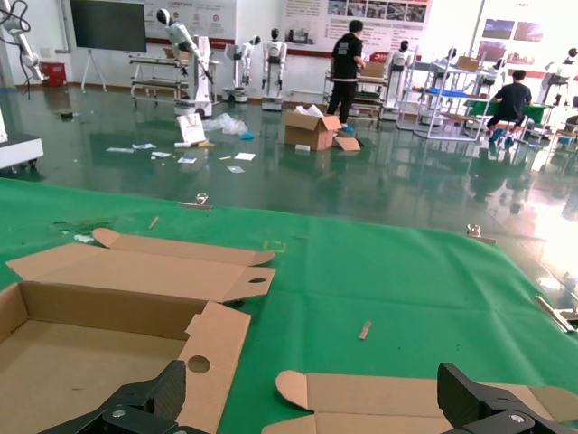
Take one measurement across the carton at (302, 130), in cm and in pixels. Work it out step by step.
True size ≈ 57.3 cm
Opposite edges: (286, 128), (332, 134)
Size in the image = sqrt((332 - 286)^2 + (134 - 128)^2) = 46 px
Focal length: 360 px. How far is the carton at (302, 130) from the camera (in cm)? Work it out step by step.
Distance from the camera = focal length * true size / size in the image = 360 * 57.3 / 46 = 448.4 cm
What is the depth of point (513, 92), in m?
4.551
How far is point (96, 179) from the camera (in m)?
2.972
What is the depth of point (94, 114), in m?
4.829
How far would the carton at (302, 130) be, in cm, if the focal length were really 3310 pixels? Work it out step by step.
Distance from the camera = focal length * true size / size in the image = 3310 * 57.3 / 46 = 4123.1 cm
